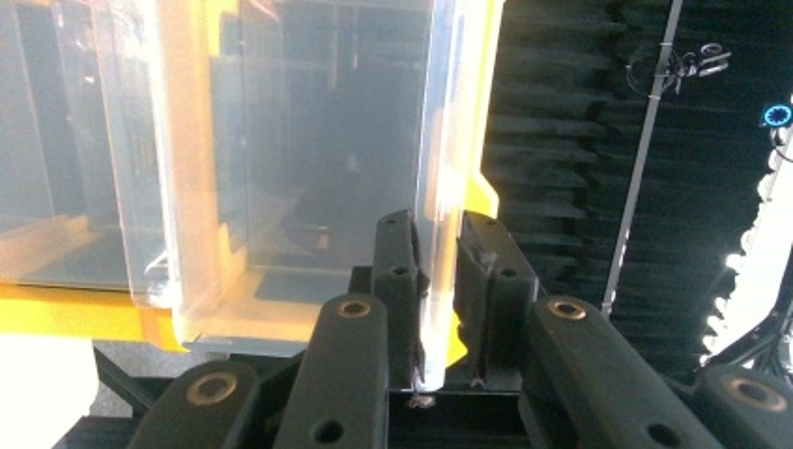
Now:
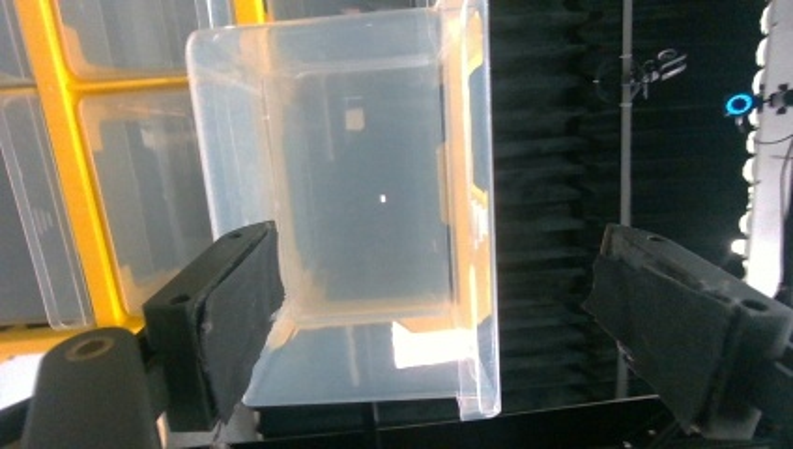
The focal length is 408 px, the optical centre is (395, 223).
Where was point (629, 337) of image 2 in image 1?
on the gripper
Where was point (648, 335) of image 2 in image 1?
on the gripper
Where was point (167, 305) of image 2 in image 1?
on the gripper
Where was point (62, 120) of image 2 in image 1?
out of view
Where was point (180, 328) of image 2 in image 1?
on the gripper
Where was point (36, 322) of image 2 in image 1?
out of view
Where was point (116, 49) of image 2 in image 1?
out of view
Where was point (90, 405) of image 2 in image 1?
on the gripper
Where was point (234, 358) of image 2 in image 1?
on the gripper
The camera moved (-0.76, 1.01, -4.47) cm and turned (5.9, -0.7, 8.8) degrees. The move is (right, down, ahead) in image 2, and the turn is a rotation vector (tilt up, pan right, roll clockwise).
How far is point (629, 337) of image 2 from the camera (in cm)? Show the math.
Match in image 1: it moves with the camera, so can't triangulate
Estimated depth ≈ 8.7 cm
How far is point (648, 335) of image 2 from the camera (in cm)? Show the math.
Match in image 1: it moves with the camera, so can't triangulate
Estimated depth ≈ 8.2 cm
